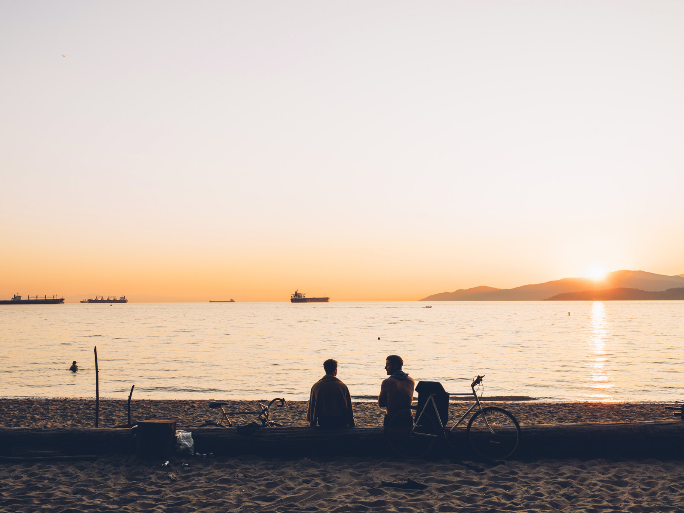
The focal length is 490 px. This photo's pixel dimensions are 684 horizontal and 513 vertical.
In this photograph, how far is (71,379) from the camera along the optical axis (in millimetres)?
25901

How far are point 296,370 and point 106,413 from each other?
589 inches

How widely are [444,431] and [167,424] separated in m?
4.66

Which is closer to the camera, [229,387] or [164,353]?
[229,387]

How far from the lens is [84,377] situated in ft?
86.3

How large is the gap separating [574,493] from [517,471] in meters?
1.04

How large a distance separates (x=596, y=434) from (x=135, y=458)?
7902 millimetres

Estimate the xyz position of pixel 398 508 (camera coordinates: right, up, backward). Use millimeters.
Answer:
(712, -3210, -6279)

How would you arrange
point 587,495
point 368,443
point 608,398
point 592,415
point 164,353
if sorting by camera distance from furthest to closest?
1. point 164,353
2. point 608,398
3. point 592,415
4. point 368,443
5. point 587,495

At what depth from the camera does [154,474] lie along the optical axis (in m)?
7.63

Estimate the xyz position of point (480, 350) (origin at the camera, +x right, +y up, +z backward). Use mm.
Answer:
(12047, -8266, -43129)

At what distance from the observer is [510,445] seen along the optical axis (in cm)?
838

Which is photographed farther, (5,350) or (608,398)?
(5,350)

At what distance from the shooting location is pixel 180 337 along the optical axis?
5701 centimetres

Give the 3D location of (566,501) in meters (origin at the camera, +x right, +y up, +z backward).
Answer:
(2.99, -3.26, -6.60)

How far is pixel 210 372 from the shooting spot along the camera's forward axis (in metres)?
28.4

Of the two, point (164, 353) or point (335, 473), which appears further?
point (164, 353)

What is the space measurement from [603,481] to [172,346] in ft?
142

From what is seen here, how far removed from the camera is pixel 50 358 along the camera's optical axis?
35.3m

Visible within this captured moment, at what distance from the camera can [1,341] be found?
165 ft

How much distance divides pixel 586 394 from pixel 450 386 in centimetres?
583

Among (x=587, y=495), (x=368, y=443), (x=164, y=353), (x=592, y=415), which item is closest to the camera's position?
(x=587, y=495)

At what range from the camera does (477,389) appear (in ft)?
70.8
